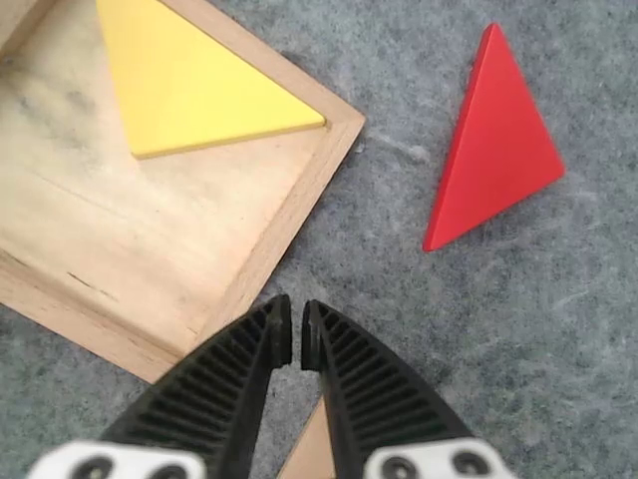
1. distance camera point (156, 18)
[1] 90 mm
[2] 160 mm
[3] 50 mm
[2] 160 mm
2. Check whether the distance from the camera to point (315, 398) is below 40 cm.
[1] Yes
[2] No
[1] Yes
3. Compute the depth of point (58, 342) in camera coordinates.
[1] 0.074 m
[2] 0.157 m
[2] 0.157 m
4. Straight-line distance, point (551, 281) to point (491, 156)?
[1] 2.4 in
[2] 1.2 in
[1] 2.4 in
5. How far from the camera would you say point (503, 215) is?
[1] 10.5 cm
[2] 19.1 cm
[2] 19.1 cm
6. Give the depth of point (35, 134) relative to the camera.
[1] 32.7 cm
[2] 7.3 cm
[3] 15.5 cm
[3] 15.5 cm
